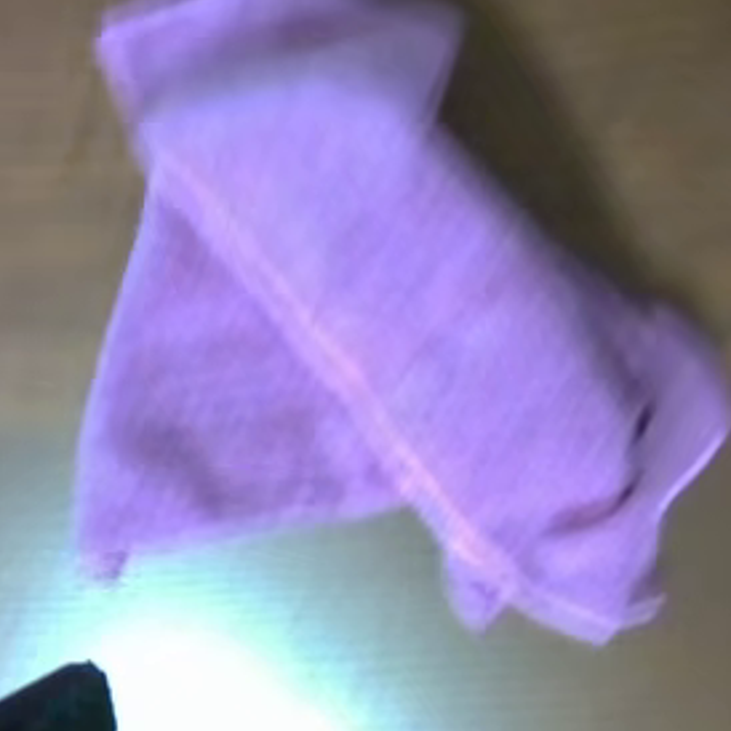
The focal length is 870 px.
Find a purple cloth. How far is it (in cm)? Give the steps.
Position in the image: (369, 361)
Edges: (132, 260), (695, 335)
Size in pixels = √((695 − 132)² + (335 − 260)²) = 568 px
Actual size ≈ 17.9 cm
Depth = focal length × actual size / size in pixels = 870 × 17.9 / 568 = 27.4 cm
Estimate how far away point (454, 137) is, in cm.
26.5
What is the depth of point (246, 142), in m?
0.242
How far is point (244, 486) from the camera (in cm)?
28.2
